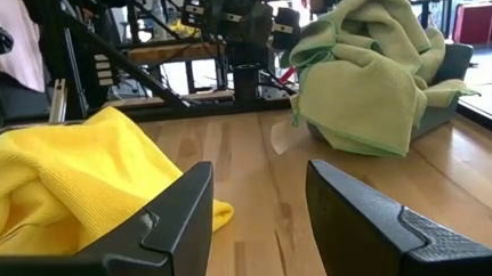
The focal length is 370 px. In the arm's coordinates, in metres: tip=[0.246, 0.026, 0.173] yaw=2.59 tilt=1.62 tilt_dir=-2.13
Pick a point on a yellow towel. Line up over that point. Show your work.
Yellow towel: pixel (58, 180)
Where the gripper would land: below the image
Gap right in the image ≈ -0.145 m
Gap up in the image ≈ 0.144 m
Image right, in the arm's axes = (cos(yaw), sin(yaw)) = (cos(2.59), sin(2.59)) = (-0.852, 0.524)
Image up, in the arm's axes = (-sin(yaw), cos(yaw)) = (-0.524, -0.852)
Move = gap right × image right + gap up × image up = -0.145 × (-0.852, 0.524) + 0.144 × (-0.524, -0.852) = (0.048, -0.199) m
Target = tip + move = (0.246, 0.026) + (0.048, -0.199) = (0.294, -0.173) m
Length of the move = √(0.048² + (-0.199)²) = 0.205 m
Lined up before the move (within 0.02 m)? 0.205 ≥ 0.02, so no
